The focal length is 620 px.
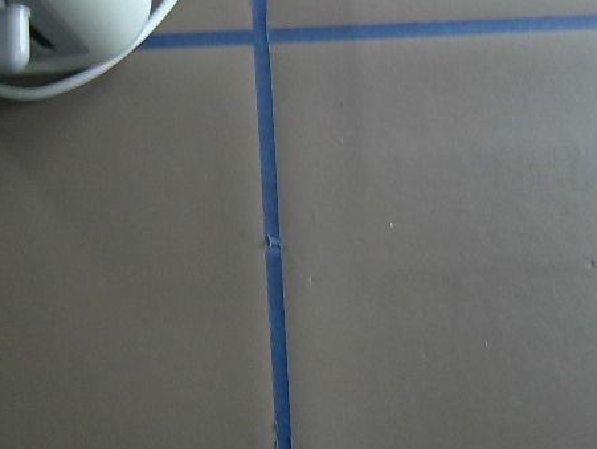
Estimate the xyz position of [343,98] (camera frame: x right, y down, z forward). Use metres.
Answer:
(0.029, -0.080, 0.399)

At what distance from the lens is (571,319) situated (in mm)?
403

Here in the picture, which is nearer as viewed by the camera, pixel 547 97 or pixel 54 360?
pixel 54 360

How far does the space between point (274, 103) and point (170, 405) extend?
0.666 ft

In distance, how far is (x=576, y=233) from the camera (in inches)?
15.96

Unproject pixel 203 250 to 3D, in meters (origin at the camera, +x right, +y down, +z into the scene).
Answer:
(-0.061, 0.017, 0.389)

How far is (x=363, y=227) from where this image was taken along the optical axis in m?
0.40

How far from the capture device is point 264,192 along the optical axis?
0.39 metres

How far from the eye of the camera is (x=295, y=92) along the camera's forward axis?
39.7cm

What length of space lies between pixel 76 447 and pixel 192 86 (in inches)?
9.42

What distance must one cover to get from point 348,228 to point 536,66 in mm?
161

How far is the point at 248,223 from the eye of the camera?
0.39m

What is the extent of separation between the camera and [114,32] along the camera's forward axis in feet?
1.10

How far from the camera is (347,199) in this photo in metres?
0.40

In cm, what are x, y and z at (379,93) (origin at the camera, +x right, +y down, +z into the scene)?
(5.2, -8.4, 40.0)

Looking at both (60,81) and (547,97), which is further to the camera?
(547,97)

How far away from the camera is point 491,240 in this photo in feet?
1.32

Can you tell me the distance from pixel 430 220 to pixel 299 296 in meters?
0.10

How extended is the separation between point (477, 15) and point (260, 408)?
28.9cm

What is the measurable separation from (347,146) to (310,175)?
3.0 cm
